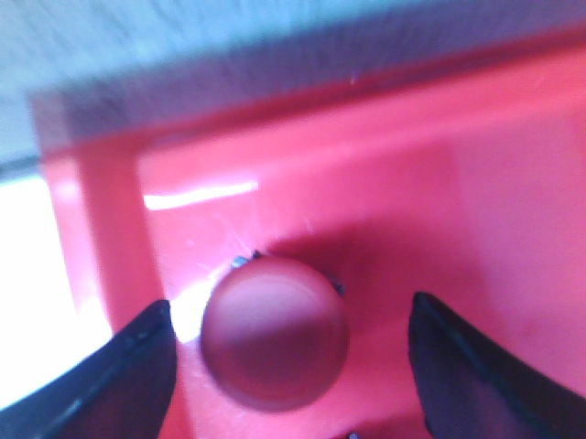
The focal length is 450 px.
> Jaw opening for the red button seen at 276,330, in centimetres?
3.9 centimetres
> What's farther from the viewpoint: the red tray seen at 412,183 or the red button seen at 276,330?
The red tray is more distant.
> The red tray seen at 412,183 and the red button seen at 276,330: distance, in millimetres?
Just about 103 millimetres.
